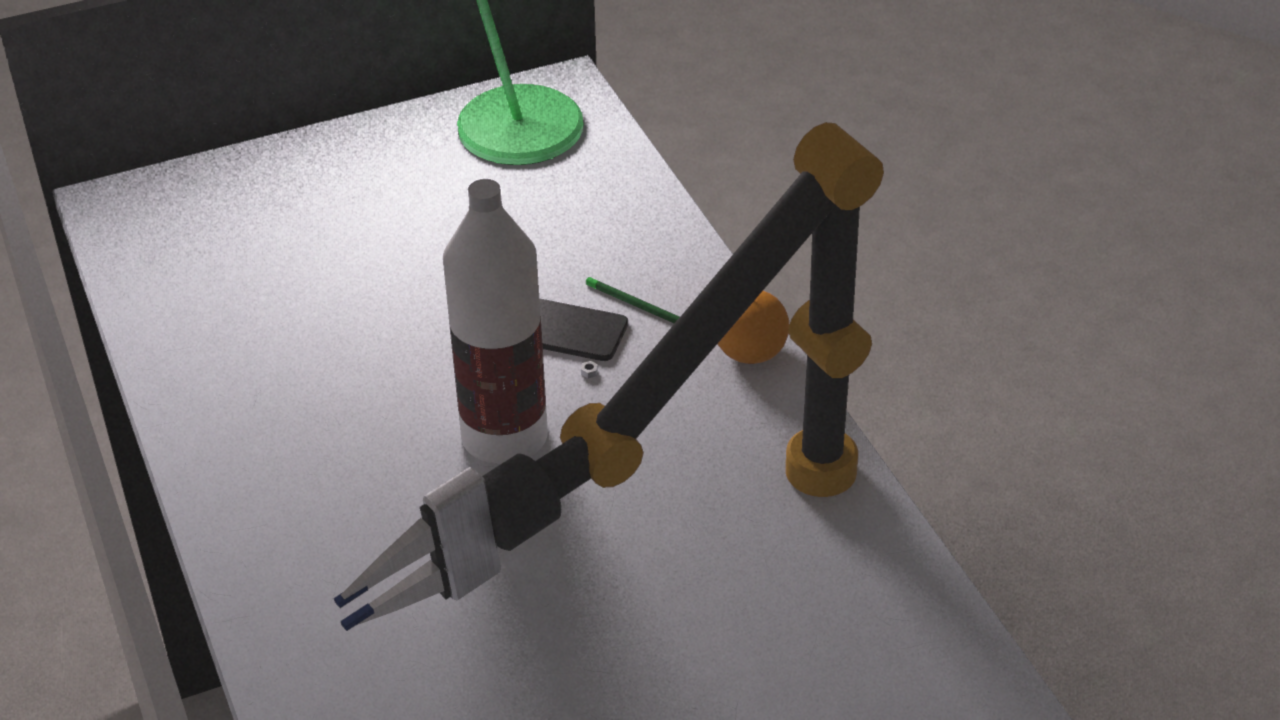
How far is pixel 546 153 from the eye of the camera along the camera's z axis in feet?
7.762

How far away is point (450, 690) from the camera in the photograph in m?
1.802

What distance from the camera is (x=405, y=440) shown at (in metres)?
2.036

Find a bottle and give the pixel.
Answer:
(495,330)

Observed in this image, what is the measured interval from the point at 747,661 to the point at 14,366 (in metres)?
2.099

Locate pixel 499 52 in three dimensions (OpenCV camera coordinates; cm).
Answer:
(-16.3, -35.7, 234.3)

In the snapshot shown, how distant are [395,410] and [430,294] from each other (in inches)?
7.21

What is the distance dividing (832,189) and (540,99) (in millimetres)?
804

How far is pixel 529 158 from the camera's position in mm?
2361

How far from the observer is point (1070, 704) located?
2.959 meters

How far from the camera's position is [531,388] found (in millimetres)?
1961

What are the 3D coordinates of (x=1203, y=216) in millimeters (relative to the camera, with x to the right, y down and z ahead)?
(1058, -270, 3794)

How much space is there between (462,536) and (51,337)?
0.400 meters

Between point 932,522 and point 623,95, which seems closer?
point 932,522

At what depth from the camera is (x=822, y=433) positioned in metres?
1.928

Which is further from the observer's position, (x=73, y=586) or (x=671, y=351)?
(x=73, y=586)

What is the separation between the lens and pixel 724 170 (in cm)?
391.9

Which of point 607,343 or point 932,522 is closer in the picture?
point 607,343
